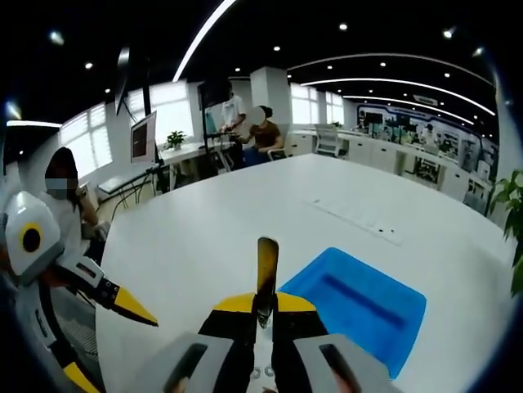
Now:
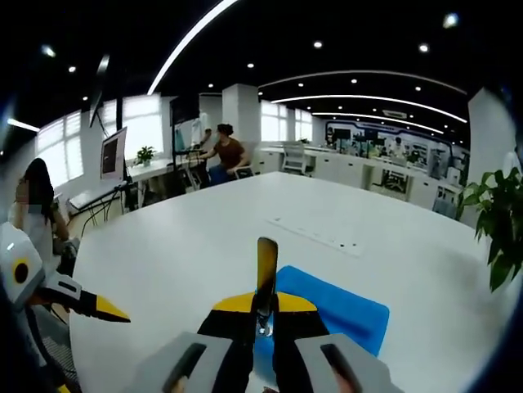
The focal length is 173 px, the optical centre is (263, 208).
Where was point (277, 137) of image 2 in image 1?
[309, 119]
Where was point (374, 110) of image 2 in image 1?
[405, 95]
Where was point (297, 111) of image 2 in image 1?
[327, 94]
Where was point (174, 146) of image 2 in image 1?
[205, 130]
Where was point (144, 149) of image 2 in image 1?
[174, 134]
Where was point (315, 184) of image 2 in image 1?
[350, 168]
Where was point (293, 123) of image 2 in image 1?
[324, 106]
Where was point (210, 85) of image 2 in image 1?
[237, 69]
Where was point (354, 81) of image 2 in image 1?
[383, 64]
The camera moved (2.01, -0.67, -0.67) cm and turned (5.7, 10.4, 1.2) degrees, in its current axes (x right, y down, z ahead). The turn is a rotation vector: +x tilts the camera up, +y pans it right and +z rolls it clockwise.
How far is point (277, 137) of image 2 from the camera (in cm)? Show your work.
In image 1: (309, 119)
Lens distortion: too large to triangulate
Depth by eye ≈ 482.2 cm
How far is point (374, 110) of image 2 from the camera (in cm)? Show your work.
In image 1: (405, 95)
Lens distortion: too large to triangulate
Depth by eye ≈ 378.6 cm
